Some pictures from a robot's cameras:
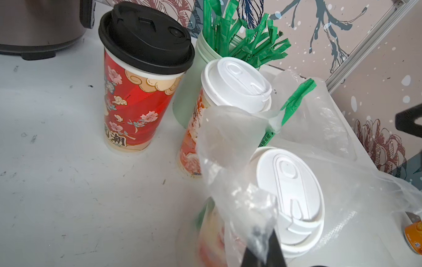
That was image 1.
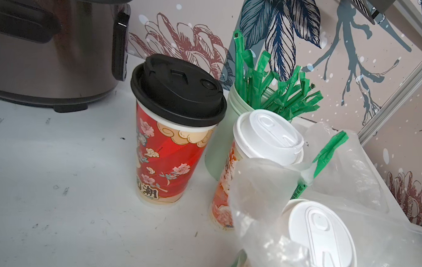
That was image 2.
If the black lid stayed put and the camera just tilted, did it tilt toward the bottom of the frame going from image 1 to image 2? no
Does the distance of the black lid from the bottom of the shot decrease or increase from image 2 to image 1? increase
